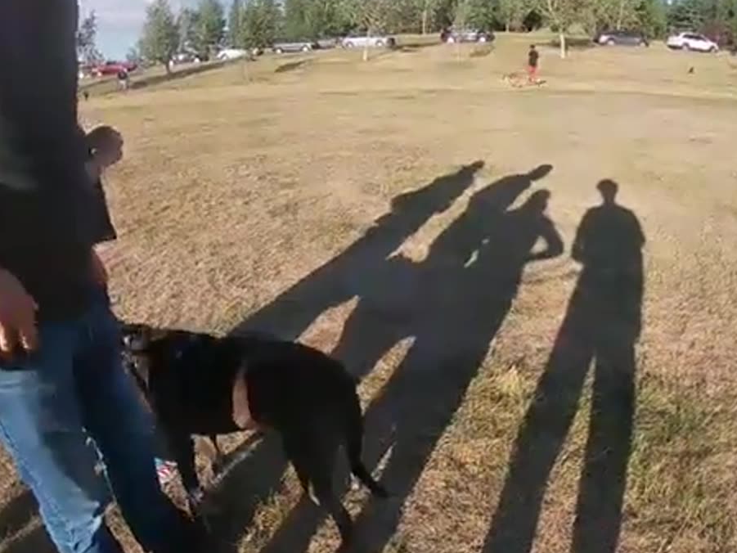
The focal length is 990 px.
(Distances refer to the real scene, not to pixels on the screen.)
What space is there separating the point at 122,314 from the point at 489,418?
267 centimetres

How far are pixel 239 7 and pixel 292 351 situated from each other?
76.6 meters

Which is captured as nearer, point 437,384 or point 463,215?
point 437,384

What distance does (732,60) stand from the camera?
55873mm

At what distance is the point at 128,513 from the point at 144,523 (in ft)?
0.15

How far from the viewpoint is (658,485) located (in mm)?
4131

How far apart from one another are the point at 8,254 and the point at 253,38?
7519 cm

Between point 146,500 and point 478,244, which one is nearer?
point 146,500

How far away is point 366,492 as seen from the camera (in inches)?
156

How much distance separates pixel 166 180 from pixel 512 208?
4004 millimetres

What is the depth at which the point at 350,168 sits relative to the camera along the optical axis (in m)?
12.3

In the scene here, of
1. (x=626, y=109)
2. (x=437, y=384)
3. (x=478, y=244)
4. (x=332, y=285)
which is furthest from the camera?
(x=626, y=109)

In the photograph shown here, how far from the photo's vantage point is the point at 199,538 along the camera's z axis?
2467 mm

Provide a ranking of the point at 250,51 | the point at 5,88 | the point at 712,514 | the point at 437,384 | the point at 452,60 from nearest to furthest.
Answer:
the point at 5,88 → the point at 712,514 → the point at 437,384 → the point at 452,60 → the point at 250,51

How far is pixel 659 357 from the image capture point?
570 cm

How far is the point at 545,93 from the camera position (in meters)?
29.4

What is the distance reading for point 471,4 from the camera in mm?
78527

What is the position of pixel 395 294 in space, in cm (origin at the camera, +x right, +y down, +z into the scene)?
(18, 13, 673)

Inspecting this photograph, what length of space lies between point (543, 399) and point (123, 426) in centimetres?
310

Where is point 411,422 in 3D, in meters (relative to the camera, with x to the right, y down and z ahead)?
(0.20, 0.69, 4.66)

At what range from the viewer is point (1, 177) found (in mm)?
1742

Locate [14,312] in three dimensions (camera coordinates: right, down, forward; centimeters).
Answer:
(-59, 6, 168)

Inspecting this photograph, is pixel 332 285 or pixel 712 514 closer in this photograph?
pixel 712 514
